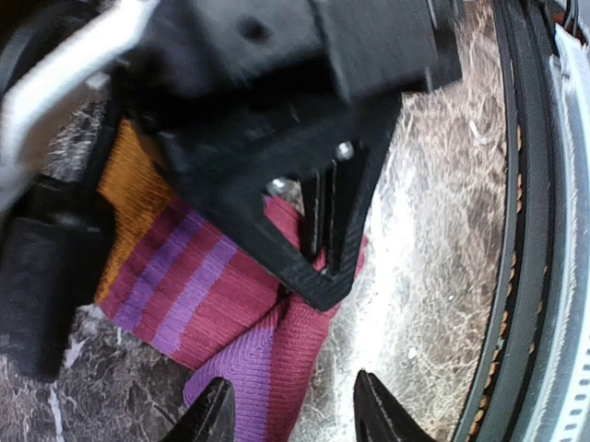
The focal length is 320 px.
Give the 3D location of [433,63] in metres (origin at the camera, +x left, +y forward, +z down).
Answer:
(-0.026, 0.047, -0.028)

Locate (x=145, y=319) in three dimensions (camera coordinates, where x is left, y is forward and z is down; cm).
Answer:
(6.1, 12.2, 4.2)

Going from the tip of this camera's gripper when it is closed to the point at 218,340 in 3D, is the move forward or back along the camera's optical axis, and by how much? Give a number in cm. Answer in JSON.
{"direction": "forward", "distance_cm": 3.2}

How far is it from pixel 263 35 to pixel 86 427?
0.18m

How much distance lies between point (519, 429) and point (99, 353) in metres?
0.24

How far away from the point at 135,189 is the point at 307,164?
0.312ft

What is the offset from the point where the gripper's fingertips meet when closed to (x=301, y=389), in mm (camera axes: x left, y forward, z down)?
(-4, 22, 14)

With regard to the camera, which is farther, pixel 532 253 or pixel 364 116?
pixel 532 253

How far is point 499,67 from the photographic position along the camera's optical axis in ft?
0.58

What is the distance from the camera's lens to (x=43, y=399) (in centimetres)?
11.8

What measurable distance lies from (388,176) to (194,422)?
0.14 metres

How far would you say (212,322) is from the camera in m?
0.12

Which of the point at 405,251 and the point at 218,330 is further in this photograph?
the point at 405,251

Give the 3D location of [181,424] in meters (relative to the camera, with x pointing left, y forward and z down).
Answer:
(0.024, 0.060, 0.047)

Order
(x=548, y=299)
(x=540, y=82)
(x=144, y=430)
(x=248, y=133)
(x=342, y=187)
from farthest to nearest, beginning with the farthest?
(x=540, y=82), (x=548, y=299), (x=144, y=430), (x=342, y=187), (x=248, y=133)

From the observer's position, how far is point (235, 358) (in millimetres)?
115

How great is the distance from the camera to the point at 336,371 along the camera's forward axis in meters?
0.13

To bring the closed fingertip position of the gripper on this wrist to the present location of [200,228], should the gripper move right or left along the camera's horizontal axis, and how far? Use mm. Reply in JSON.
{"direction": "left", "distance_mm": 38}

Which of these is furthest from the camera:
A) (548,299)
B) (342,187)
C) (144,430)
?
(548,299)

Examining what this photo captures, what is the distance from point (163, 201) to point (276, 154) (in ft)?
0.28

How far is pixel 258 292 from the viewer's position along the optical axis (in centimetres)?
12.7

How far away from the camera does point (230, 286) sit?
126 mm

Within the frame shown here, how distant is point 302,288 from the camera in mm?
102

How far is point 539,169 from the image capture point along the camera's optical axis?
0.16 metres

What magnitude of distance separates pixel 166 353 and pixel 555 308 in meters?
0.22

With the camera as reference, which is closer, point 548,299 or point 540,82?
point 548,299

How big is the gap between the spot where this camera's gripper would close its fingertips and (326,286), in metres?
0.04
